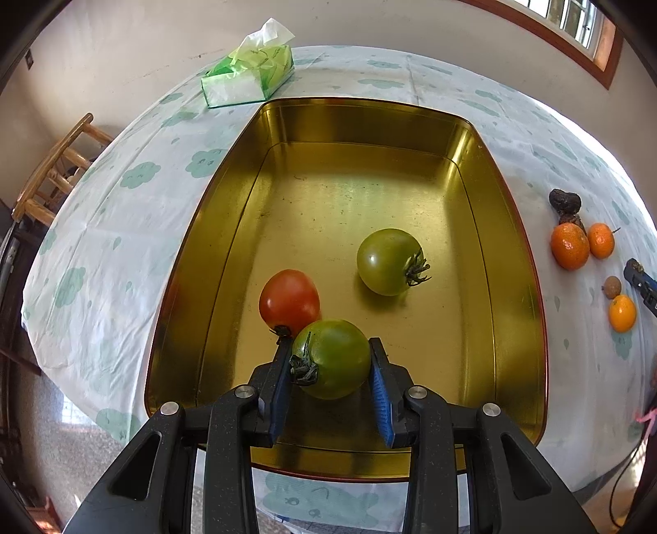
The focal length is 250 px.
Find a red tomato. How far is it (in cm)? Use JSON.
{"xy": [290, 298], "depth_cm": 11.7}
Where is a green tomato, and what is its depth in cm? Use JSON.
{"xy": [333, 360], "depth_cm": 9.6}
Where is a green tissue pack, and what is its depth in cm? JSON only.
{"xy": [249, 78], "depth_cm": 23.0}
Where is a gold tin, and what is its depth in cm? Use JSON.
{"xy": [522, 263], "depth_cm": 10.7}
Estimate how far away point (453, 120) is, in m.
0.160
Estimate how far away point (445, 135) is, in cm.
17.7
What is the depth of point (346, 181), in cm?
18.6
